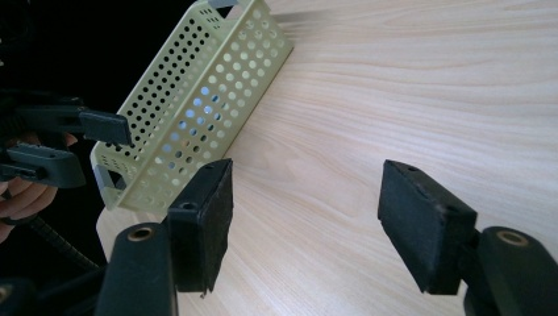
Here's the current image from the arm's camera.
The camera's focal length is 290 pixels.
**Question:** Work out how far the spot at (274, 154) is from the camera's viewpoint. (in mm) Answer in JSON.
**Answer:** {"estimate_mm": 303}

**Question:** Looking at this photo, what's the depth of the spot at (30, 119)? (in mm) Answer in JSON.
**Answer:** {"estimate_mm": 224}

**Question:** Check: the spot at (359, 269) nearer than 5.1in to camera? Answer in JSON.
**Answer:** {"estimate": false}

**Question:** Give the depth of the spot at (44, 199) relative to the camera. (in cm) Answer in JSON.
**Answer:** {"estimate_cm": 25.8}

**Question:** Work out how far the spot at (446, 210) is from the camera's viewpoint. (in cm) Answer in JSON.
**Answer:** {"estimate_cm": 6.0}

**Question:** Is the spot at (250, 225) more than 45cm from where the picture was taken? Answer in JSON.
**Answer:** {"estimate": false}

